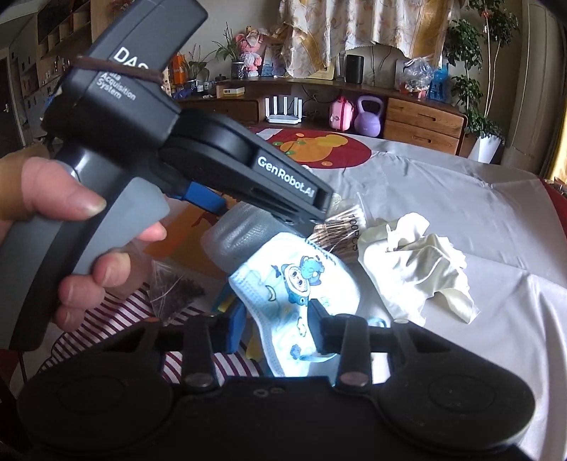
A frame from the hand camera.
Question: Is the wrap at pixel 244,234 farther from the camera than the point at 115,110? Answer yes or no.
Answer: Yes

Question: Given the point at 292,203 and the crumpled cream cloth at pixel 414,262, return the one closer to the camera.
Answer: The point at 292,203

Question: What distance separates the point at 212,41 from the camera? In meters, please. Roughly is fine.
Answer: ~1.65 meters

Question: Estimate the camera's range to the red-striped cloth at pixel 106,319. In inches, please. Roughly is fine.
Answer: ~8 inches

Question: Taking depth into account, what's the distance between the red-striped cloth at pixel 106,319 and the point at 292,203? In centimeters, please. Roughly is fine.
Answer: ~19 centimeters

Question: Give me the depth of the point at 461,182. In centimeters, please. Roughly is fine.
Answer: ~40 centimeters

